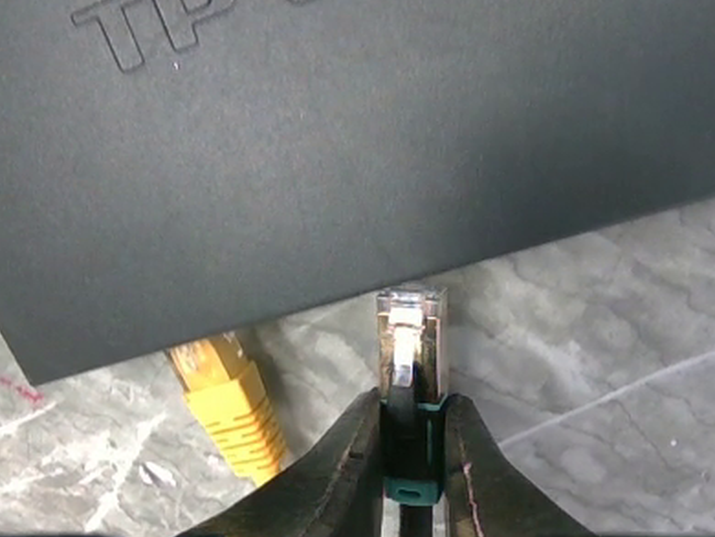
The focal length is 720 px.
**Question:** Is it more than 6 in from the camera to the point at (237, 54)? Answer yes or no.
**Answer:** no

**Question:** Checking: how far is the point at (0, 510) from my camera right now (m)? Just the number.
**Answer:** 0.188

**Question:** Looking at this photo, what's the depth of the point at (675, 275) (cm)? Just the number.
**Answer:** 13.0

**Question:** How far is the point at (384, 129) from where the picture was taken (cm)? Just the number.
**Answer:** 11.0

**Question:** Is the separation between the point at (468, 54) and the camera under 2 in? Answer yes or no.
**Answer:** no

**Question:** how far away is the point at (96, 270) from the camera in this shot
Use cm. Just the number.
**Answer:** 12.9

